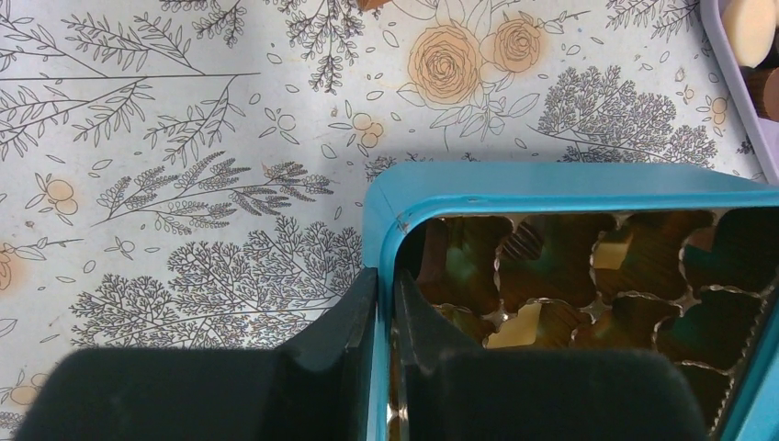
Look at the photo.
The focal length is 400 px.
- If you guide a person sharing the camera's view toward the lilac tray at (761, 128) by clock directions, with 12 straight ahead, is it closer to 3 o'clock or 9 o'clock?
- 3 o'clock
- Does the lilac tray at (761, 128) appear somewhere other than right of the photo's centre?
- no
